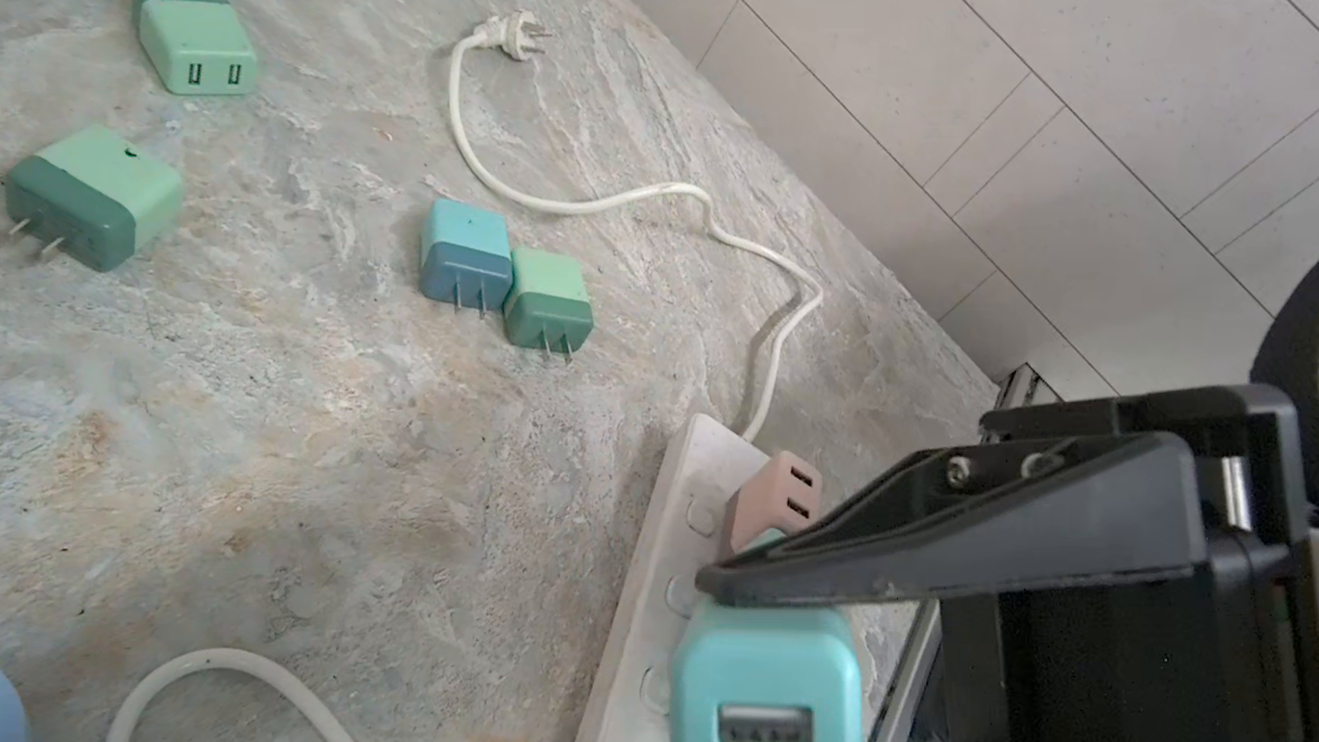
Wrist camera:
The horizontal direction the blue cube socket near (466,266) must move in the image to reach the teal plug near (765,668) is right.
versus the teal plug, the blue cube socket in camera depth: farther
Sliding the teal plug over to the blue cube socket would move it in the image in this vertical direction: up.
